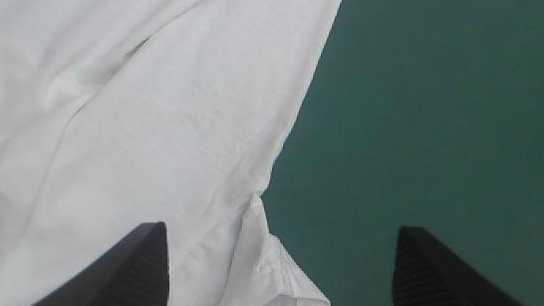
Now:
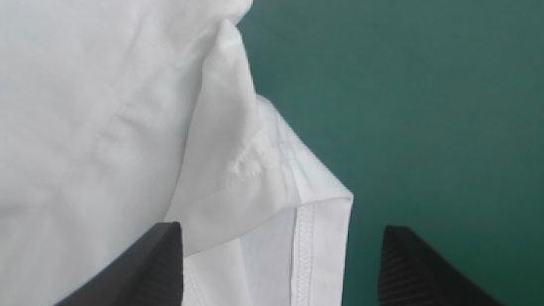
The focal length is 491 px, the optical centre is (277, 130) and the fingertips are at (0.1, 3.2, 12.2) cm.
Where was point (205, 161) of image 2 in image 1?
[241, 267]
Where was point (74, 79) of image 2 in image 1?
[179, 224]
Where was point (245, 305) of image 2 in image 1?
out of view
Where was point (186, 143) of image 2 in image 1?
[232, 260]
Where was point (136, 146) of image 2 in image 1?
[206, 261]
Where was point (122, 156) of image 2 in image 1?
[199, 267]
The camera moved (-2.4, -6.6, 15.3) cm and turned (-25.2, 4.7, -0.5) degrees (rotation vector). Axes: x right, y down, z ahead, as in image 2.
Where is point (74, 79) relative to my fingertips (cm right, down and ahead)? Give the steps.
In image 1: (179, 224)
Lens distortion: small
Without the rotation = (179, 224) rotated by (25.2, -4.7, 0.5) degrees = (134, 3)
Shift in y = 3 − 79 = -76 px
Pixels from centre = 3 − 130 = -127 px
Depth = (focal length × move down − pixels from centre × move ahead) ÷ shift = (491 × (-6.6) − (-127) × 15.3) ÷ (-76) = (-3240.6 − (-1943.1)) ÷ (-76) = -1297.5 ÷ (-76) = 17.1 cm
Right of the camera = (x − centre x) × depth ÷ focal length = (74 − 277) × 17.1 ÷ 491 = -7.1 cm
Down from the camera = (y − centre y) × depth ÷ focal length = (79 − 130) × 17.1 ÷ 491 = -1.8 cm
From the fingertips = (right, down, depth) − fingertips = (-7.1, -1.8, 17.1) − (0.1, 3.2, 12.2) = (-7.2, -5.0, 4.9) cm
Is that point where the fingertips would close? no
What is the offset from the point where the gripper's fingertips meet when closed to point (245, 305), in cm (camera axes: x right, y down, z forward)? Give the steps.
In image 1: out of view, so can't triangulate
Depth ≈ 20.7 cm
Right of the camera = (x − centre x) × depth ÷ focal length = (245 − 277) × 20.7 ÷ 491 = -1.3 cm
Down from the camera = (y − centre y) × depth ÷ focal length = (305 − 130) × 20.7 ÷ 491 = 7.4 cm
From the fingertips = (right, down, depth) − fingertips = (-1.3, 7.4, 20.7) − (0.1, 3.2, 12.2) = (-1.4, 4.2, 8.5) cm
Is that point where the fingertips would close? no
